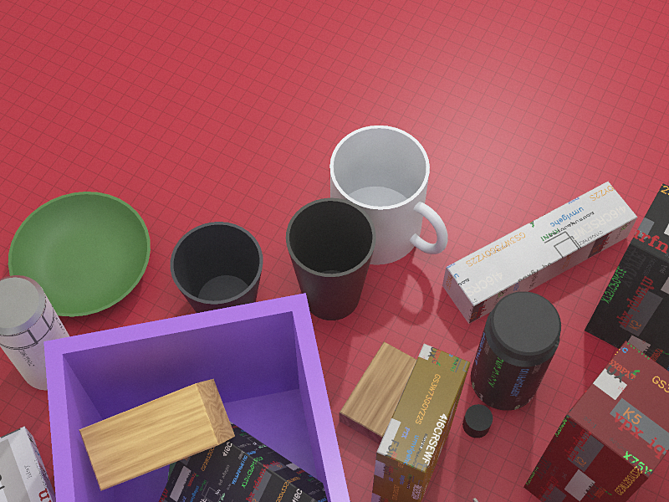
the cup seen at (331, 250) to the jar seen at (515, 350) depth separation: 0.147 m
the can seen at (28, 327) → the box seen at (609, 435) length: 0.453 m
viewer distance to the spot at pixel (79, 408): 0.795 m
